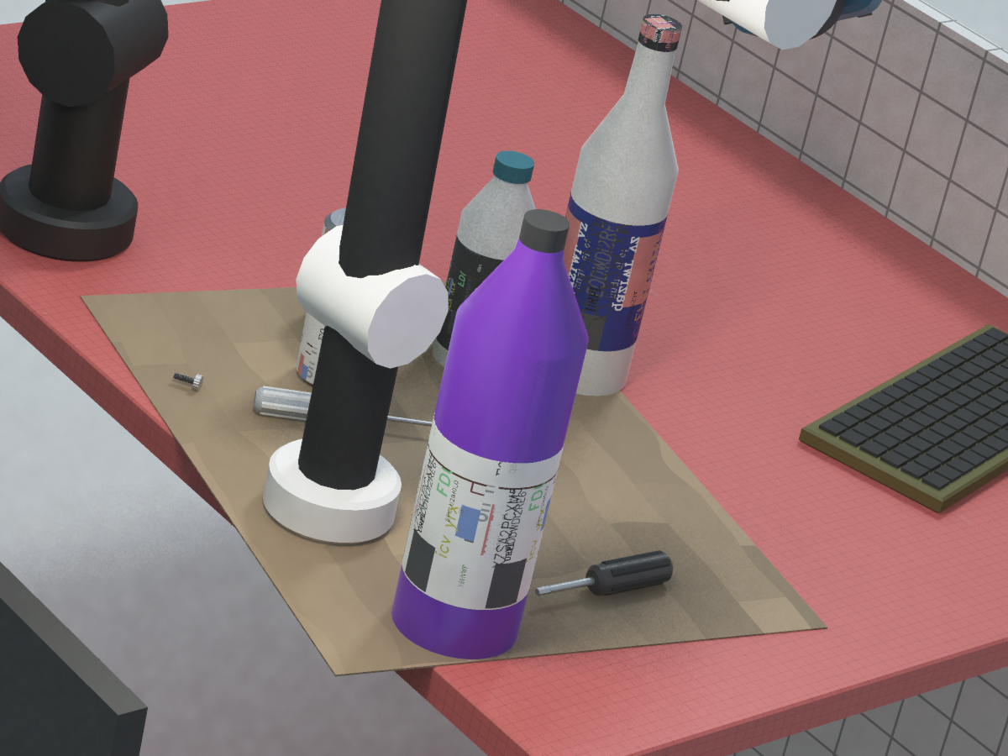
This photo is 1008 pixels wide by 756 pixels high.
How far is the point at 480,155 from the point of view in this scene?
3038 mm

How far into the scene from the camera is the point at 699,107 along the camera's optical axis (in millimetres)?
3230

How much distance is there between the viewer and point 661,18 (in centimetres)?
258.6

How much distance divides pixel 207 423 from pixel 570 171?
0.62 meters

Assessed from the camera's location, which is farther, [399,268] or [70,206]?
[70,206]

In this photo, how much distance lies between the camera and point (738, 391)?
108.11 inches

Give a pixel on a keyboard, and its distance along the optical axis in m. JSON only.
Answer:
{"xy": [928, 424], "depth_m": 2.725}

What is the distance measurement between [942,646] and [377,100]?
57.6cm

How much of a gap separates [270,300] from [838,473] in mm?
464

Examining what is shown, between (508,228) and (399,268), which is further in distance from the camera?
(508,228)

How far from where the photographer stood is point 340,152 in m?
2.99

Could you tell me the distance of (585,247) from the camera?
263.3cm

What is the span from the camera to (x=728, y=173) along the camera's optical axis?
122.51 inches

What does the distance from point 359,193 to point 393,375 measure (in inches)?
5.70

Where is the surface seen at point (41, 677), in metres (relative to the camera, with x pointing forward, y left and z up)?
(1.972, 0.263, -0.171)

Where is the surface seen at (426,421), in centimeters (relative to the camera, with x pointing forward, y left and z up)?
(257.6, 5.8, -3.2)

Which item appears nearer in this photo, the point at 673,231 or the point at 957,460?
the point at 957,460

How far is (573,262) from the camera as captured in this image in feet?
8.68
